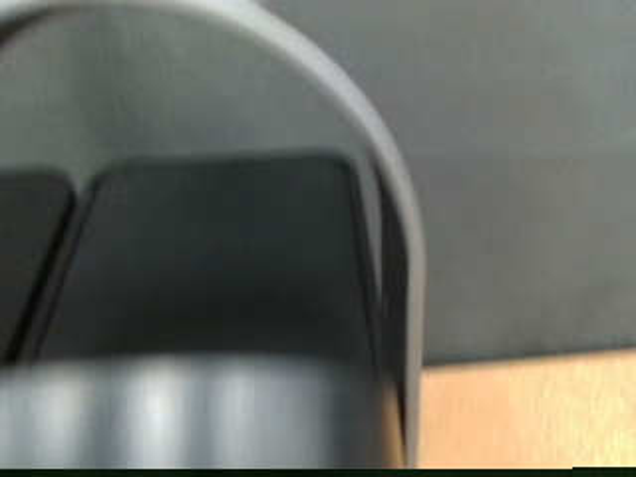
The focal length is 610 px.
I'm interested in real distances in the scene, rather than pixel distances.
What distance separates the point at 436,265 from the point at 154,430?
0.369 m

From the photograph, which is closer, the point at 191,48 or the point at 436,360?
the point at 191,48

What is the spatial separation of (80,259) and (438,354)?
40.7 cm

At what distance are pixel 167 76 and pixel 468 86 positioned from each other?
0.206m

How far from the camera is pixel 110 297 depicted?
21.7 cm

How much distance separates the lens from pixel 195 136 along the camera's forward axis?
41.7 centimetres

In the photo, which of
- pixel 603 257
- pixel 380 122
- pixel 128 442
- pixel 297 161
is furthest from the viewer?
pixel 603 257

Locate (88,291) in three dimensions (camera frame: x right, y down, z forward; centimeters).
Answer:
(-8.6, 1.9, 21.9)

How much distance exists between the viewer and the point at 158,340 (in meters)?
0.202

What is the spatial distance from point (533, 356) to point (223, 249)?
0.435 m

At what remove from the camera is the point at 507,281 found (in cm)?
53.1

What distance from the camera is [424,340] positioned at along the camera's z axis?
1.844ft

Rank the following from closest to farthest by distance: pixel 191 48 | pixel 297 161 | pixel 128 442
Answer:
pixel 128 442 → pixel 297 161 → pixel 191 48

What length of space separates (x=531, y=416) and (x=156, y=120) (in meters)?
0.388

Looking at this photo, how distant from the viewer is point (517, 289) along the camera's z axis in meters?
0.537

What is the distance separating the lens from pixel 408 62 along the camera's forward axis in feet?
1.377

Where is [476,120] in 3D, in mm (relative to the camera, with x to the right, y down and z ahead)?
(109, -86, 448)

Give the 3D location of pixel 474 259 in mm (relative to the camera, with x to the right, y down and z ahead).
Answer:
(124, 18, 516)

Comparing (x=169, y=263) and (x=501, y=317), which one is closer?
(x=169, y=263)

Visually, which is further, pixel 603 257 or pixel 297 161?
pixel 603 257

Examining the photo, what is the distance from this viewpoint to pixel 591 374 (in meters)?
0.554

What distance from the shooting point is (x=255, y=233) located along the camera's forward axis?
0.239 metres

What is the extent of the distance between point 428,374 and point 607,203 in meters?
0.213
